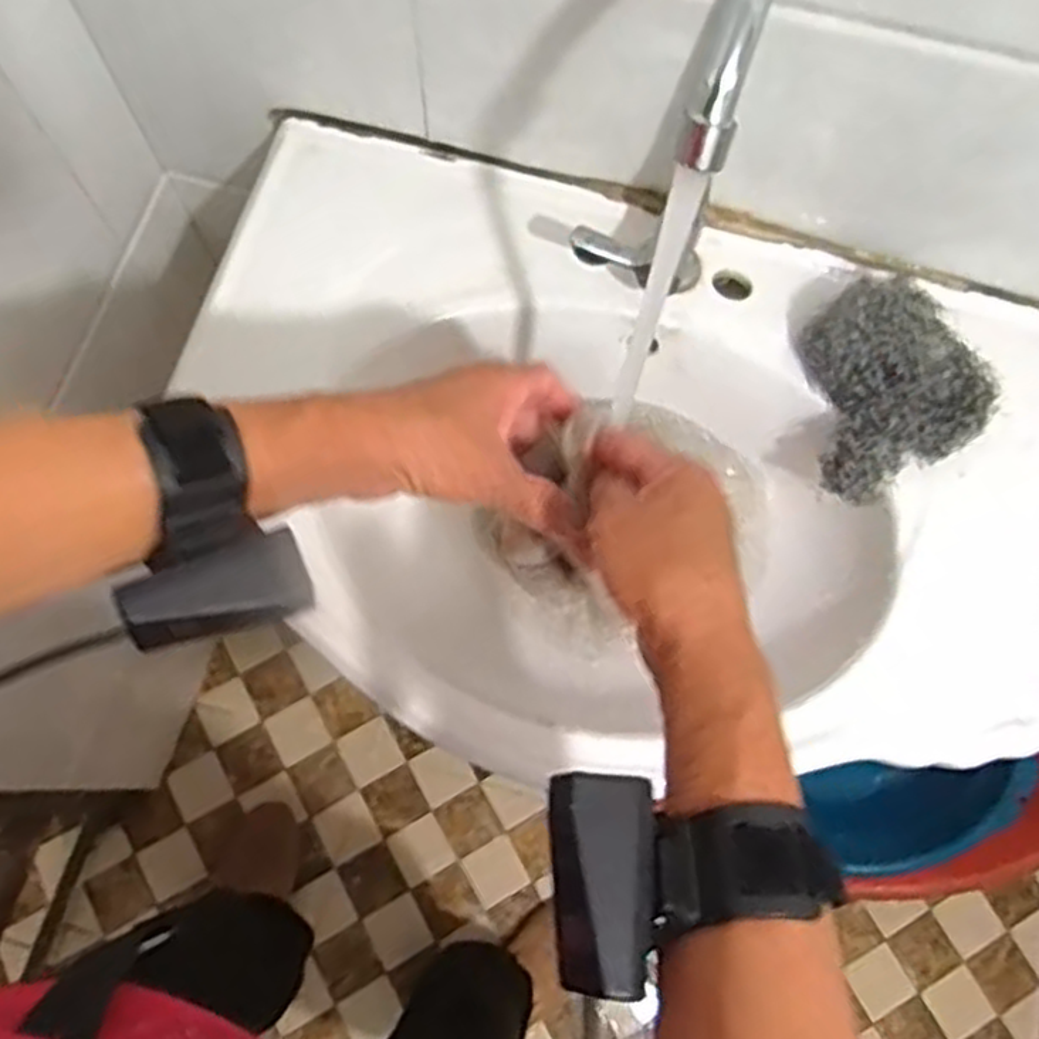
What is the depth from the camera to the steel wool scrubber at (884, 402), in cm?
61.7
